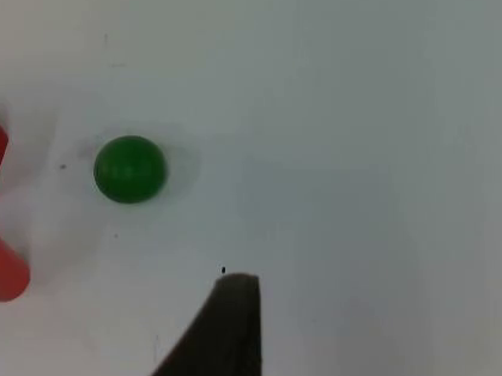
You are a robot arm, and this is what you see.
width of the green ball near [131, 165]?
Just about 4.4 cm.

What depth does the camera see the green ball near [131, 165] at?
It's 44.7 cm away.

